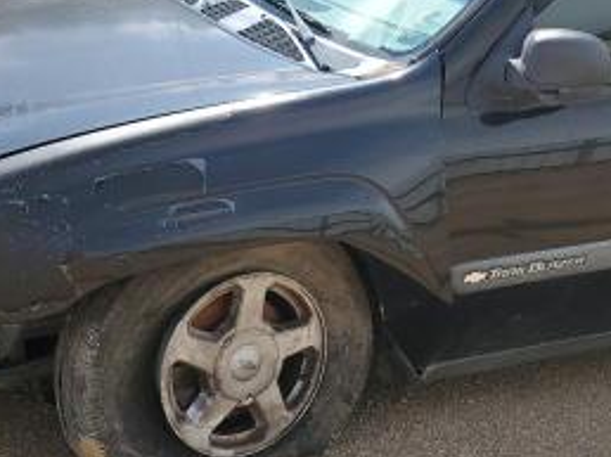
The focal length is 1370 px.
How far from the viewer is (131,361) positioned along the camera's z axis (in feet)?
11.6

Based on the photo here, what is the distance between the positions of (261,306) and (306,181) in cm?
37

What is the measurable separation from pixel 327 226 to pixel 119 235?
55 cm

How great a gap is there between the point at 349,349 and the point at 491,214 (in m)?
0.55

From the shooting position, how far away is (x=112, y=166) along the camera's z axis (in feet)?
11.0

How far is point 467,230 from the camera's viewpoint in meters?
3.80

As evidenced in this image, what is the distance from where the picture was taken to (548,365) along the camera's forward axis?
473cm

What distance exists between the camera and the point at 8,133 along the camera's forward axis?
342cm

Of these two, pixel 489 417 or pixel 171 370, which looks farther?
pixel 489 417

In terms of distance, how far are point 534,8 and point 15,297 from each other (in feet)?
5.35

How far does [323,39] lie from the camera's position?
3.97m

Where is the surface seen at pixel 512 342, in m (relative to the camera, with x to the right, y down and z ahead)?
(0.61, 0.34, 4.04)

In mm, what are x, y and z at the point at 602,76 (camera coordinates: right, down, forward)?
(823, -420, 3745)

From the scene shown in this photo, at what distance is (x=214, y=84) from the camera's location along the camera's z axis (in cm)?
365

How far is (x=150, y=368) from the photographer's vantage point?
3.59 m

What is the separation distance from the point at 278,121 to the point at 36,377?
3.02 ft

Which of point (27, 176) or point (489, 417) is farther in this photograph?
point (489, 417)

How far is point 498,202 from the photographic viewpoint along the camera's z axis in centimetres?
382

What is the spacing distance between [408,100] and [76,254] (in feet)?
3.23

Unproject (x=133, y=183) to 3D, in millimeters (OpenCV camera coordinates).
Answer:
(-410, -109, 3352)
